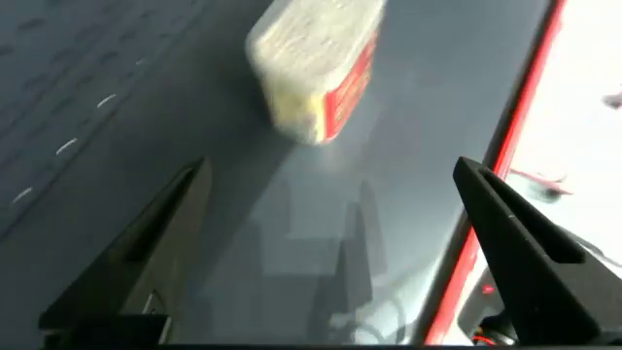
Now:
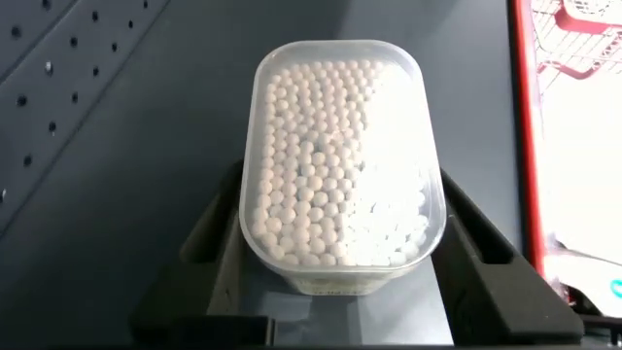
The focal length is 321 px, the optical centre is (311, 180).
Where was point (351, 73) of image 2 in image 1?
out of view
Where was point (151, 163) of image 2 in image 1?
[232, 59]
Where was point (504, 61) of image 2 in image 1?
[531, 22]
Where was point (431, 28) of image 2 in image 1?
out of view
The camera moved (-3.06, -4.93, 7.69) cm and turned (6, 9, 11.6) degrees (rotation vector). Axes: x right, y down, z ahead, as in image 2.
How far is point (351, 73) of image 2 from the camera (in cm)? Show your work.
Same point in image 1: out of view, so can't triangulate
Depth by eye ≈ 12.5 cm
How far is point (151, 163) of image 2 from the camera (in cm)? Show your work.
Same point in image 1: (232, 59)
Lens distortion: small
Without the rotation = (232, 59) rotated by (-6, -9, -11.6) degrees = (159, 114)
Shift in y = 114 - 163 = -49 px
Pixels from centre = 114 - 180 = -66 px
Depth = (focal length · move down - pixels from centre · move ahead) / shift = (321 · (-4.93) - (-66) · 7.69) / (-49) = (-1582.53 - (-507.54)) / (-49) = -1074.99 / (-49) = 21.9 cm
